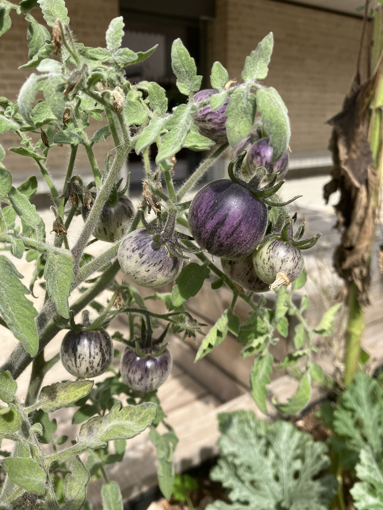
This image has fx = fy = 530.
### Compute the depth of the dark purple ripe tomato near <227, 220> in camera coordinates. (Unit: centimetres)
24.9 cm.

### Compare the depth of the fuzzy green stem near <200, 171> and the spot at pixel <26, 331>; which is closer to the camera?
The spot at pixel <26, 331>.

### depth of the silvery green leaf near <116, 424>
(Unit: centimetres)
27.4 cm.

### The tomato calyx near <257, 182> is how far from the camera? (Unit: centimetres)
26.1 cm.

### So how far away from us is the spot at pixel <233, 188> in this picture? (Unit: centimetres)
25.7 cm.

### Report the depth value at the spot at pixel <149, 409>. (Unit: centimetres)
27.2 cm.

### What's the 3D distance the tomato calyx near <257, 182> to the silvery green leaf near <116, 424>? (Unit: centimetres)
14.2 cm.

